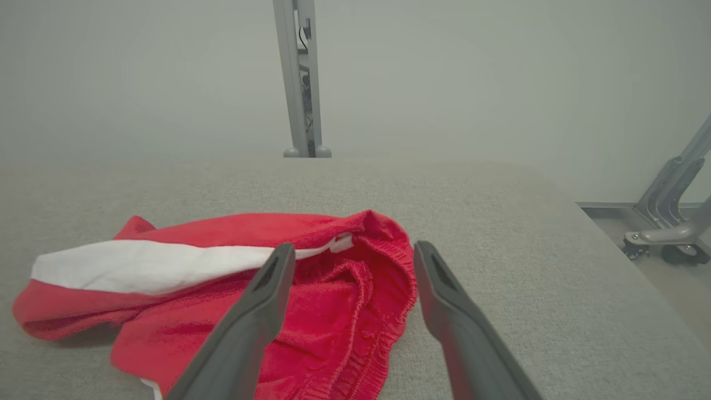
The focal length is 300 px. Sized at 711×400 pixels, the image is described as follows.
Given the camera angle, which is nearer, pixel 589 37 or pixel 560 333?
pixel 560 333

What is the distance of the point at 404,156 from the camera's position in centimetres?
76.3

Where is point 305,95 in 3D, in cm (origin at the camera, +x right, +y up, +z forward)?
(-11.1, 23.2, 67.6)

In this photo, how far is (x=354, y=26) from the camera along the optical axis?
1.959ft

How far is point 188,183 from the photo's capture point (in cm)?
35.9

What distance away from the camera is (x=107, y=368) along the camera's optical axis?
0.178 meters

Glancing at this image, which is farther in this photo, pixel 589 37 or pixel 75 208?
pixel 589 37

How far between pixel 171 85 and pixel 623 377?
0.814 metres

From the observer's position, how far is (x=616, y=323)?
8.83 inches

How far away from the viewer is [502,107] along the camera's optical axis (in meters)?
0.693

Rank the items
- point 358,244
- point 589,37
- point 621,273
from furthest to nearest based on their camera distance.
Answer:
point 589,37, point 621,273, point 358,244

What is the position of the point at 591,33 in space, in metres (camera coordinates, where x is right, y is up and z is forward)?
(0.474, 0.335, 0.607)

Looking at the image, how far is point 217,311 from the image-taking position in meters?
0.160

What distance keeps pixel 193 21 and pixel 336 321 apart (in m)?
0.641

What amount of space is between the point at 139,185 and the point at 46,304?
0.219 meters

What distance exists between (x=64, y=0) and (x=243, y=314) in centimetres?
79.5

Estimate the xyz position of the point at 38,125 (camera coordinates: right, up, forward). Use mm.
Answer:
(-737, 175, 658)

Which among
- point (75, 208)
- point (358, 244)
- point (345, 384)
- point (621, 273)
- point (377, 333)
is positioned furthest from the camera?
point (75, 208)

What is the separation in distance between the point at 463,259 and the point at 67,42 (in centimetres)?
82.3

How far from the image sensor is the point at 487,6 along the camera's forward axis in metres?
0.580

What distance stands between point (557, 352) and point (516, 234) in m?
0.128

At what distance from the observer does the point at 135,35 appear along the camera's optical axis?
577mm
